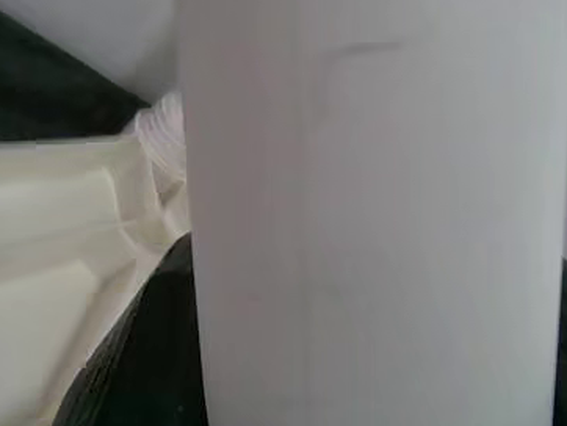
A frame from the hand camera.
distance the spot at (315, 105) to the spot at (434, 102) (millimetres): 10
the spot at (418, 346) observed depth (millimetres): 53
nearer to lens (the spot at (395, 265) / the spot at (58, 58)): spot at (395, 265)
